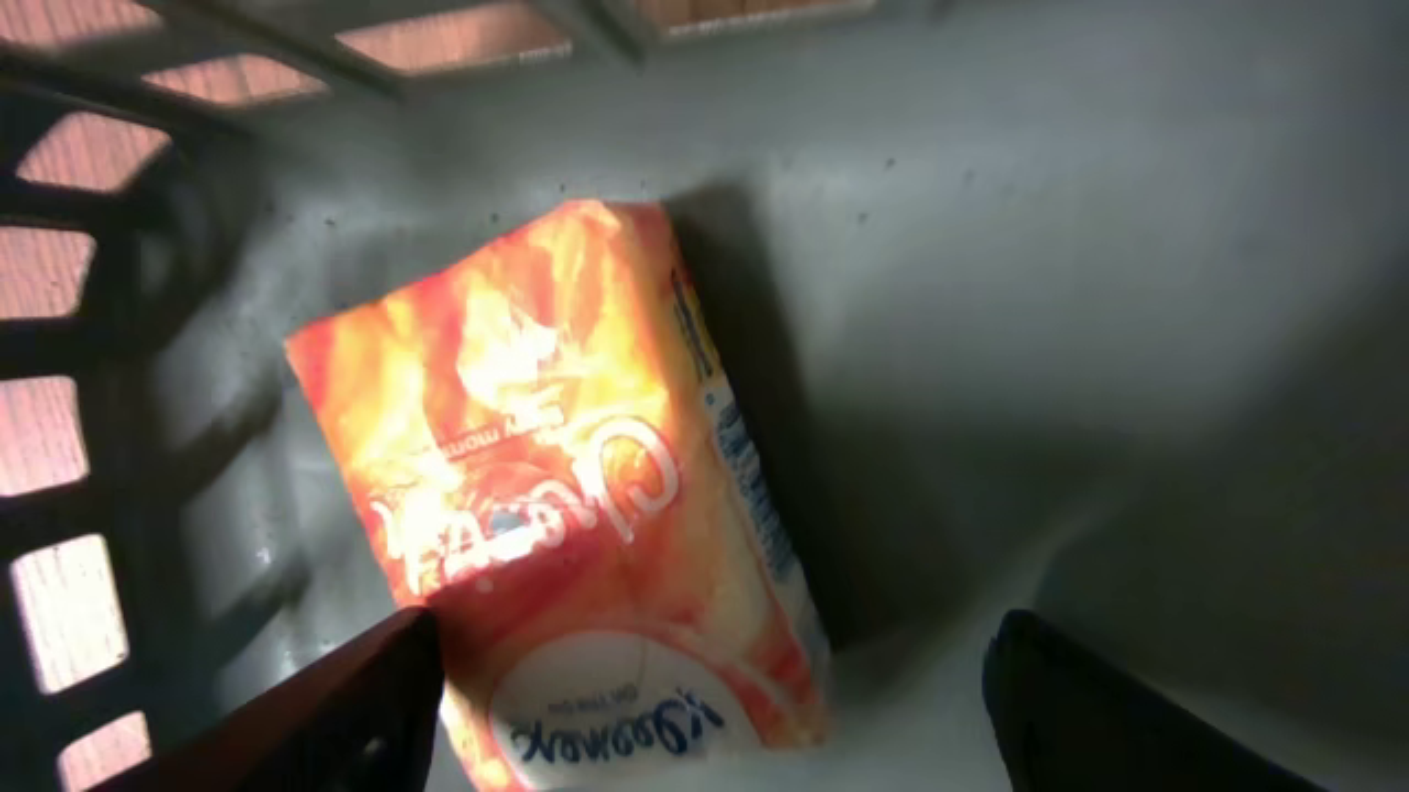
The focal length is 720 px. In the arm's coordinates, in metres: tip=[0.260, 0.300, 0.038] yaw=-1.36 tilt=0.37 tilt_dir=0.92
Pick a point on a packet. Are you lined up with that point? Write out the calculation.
Packet: pixel (520, 394)
Going straight down, the gripper lands at: (702, 650)
Offset right in the image ≈ -0.021 m
Offset up in the image ≈ 0.034 m
Image right, in the arm's axes = (cos(yaw), sin(yaw)) = (cos(-1.36), sin(-1.36)) = (0.209, -0.978)
Image up, in the arm's axes = (-sin(yaw), cos(yaw)) = (0.978, 0.209)
Move = offset right × image right + offset up × image up = -0.021 × (0.209, -0.978) + 0.034 × (0.978, 0.209) = (0.029, 0.028) m
Target = tip + move = (0.260, 0.300) + (0.029, 0.028) = (0.289, 0.328) m
Length of the move = √(0.029² + 0.028²) = 0.040 m
Lined up (within 0.02 m)? 0.040 ≥ 0.02, so no
